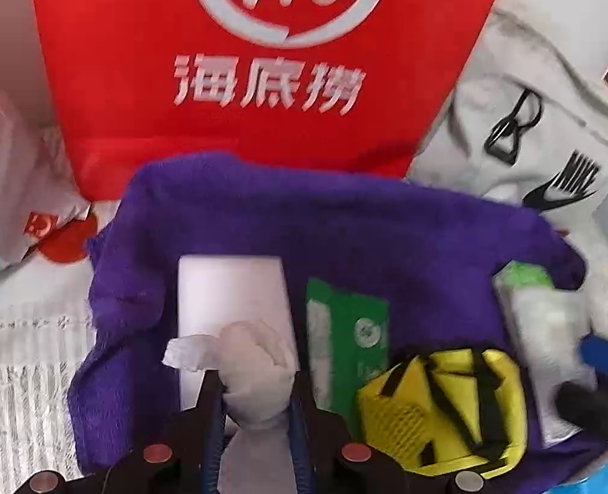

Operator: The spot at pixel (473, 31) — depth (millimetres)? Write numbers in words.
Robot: One hundred sixty-seven millimetres
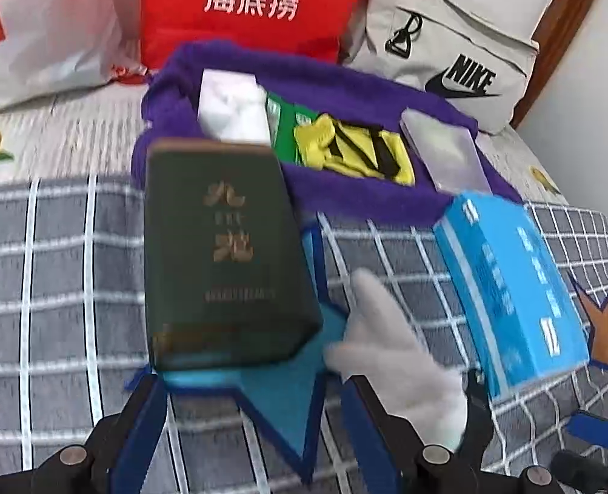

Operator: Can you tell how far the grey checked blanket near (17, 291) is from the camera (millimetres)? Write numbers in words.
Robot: One hundred seventy-four millimetres
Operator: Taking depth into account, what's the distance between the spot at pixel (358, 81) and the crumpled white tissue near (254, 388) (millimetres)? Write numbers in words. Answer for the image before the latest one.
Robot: One hundred fifty-nine millimetres
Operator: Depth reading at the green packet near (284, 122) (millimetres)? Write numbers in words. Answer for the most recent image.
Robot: Three hundred thirty-five millimetres
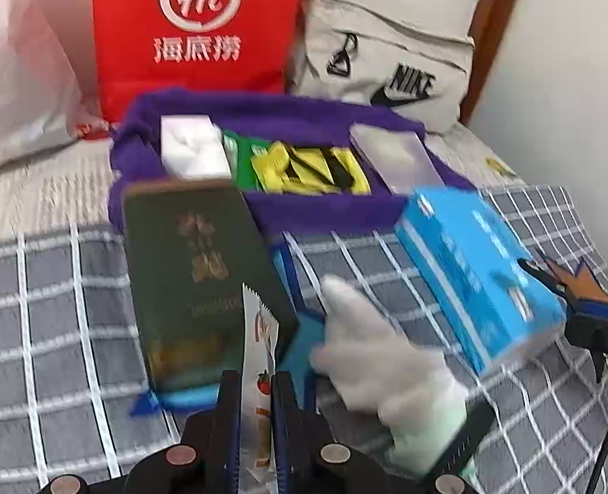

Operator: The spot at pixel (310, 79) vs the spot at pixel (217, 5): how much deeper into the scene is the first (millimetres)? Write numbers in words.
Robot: One hundred thirty-two millimetres
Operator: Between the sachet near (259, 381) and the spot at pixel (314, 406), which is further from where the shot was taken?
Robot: The spot at pixel (314, 406)
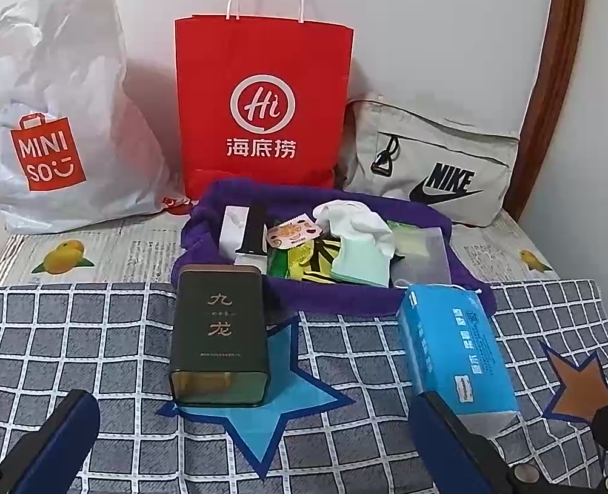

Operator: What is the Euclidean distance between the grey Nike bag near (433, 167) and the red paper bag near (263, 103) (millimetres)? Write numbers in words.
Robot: Two hundred seventy-seven millimetres
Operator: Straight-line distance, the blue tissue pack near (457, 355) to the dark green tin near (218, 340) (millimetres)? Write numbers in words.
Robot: Two hundred sixteen millimetres
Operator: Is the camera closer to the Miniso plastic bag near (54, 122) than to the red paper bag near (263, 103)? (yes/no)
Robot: Yes
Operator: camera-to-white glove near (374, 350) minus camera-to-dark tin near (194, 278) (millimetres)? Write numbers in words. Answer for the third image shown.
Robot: Twenty-eight millimetres
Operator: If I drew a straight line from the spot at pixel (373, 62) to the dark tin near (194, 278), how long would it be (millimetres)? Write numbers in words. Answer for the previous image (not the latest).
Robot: Four hundred seventeen millimetres
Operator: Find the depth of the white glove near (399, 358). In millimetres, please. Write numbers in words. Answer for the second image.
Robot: One hundred ninety-three millimetres
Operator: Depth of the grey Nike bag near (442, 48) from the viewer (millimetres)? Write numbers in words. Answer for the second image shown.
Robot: Four hundred nine millimetres
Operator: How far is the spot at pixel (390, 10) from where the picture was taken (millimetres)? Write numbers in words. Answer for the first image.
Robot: One hundred fifty-two millimetres
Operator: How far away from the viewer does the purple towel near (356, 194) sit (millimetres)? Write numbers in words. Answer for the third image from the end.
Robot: Two hundred seventy-six millimetres
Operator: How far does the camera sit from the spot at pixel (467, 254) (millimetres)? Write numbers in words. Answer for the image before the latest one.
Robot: Two hundred sixty-nine millimetres
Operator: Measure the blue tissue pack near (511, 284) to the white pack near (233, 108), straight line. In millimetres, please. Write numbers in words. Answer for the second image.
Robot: Two hundred forty-seven millimetres
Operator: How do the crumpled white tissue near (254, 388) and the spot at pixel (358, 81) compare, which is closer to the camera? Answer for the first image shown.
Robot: The crumpled white tissue near (254, 388)
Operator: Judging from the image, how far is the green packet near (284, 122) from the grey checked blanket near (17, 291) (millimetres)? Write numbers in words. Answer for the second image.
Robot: Two hundred sixty-four millimetres
